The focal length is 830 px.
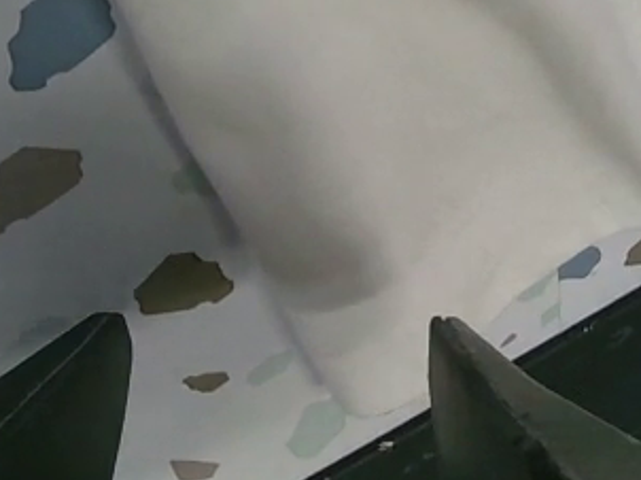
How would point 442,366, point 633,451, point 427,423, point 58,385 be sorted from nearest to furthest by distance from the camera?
point 633,451, point 58,385, point 442,366, point 427,423

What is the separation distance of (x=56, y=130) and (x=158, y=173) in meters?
0.02

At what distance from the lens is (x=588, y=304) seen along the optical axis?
229 millimetres

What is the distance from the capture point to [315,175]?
149mm

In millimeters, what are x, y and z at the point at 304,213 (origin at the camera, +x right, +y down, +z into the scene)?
(-3, -5, 154)

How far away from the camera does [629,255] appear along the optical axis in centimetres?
22.3

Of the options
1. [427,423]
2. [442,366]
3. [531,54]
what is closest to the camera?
[442,366]

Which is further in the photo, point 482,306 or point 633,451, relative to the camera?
point 482,306

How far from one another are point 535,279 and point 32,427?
0.425 feet

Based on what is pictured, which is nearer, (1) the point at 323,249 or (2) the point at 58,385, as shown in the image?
(2) the point at 58,385

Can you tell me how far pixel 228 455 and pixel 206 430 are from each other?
0.01 m

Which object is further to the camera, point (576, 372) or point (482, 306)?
point (576, 372)

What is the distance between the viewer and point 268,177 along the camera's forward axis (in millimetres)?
147

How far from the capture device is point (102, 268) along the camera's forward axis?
0.15 metres

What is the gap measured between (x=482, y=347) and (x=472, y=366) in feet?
0.03

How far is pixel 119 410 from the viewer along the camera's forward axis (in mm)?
143

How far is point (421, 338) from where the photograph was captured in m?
0.19

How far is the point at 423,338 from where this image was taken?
187 millimetres

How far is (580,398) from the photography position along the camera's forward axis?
9.77 inches

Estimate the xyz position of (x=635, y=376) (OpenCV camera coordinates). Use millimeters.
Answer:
(97, 42, 256)

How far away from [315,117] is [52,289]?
0.184 feet

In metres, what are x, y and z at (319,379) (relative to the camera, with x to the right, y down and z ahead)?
(0.000, 0.032, 0.195)

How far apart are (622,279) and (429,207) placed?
0.09 metres
